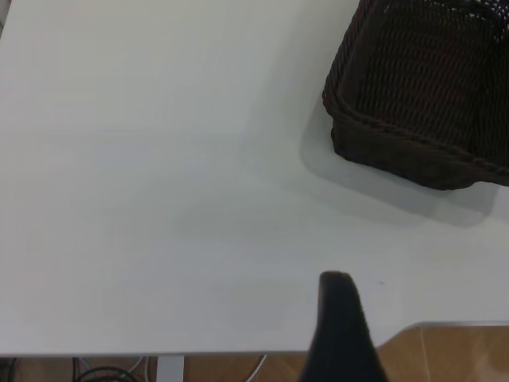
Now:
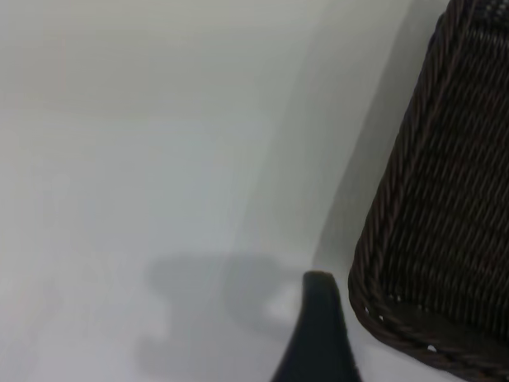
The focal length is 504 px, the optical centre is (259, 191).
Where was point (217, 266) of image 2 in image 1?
[238, 139]
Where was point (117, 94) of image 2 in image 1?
[171, 35]
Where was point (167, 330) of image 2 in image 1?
[201, 177]
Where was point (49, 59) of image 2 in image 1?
[126, 15]
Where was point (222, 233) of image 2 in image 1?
[241, 118]
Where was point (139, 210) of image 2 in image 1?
[183, 103]
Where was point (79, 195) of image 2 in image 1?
[142, 93]
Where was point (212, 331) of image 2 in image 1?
[234, 178]
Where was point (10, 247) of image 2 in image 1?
[93, 123]
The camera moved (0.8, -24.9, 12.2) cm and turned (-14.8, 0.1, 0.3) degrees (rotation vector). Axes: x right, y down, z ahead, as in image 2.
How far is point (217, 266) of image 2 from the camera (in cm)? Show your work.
Same point in image 1: (238, 139)
Lens distortion: small
Without the rotation = (238, 139) rotated by (14.8, -0.1, -0.3) degrees = (235, 1)
Parallax in y = 1 - 266 = -265 px
Pixels from centre = 1 - 191 = -190 px
Depth = (focal length * move down - pixels from centre * move ahead) / parallax = (504 * (-24.9) - (-190) * 12.2) / (-265) = (-12549.6 - (-2318)) / (-265) = -10231.6 / (-265) = 38.6 cm
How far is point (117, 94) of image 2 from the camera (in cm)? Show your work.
Same point in image 1: (171, 35)
Lens distortion: small
Without the rotation = (171, 35) rotated by (14.8, -0.1, -0.3) degrees = (158, -123)
Parallax in y = -123 - 94 = -217 px
Pixels from centre = -123 - 191 = -314 px
Depth = (focal length * move down - pixels from centre * move ahead) / parallax = (504 * (-24.9) - (-314) * 12.2) / (-217) = (-12549.6 - (-3830.8)) / (-217) = -8718.8 / (-217) = 40.2 cm
